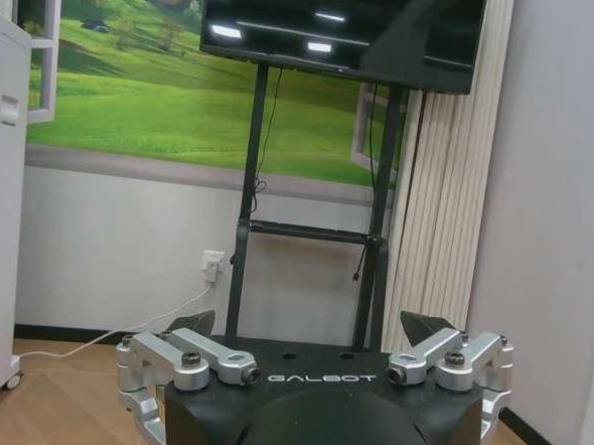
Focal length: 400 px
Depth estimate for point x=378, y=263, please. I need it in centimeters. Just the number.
145.4

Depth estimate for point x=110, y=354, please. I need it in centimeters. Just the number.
144.6

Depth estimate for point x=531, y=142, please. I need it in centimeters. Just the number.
143.9

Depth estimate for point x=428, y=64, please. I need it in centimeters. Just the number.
139.9

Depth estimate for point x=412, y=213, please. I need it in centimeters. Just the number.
158.1

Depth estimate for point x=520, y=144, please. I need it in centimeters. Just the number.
149.4

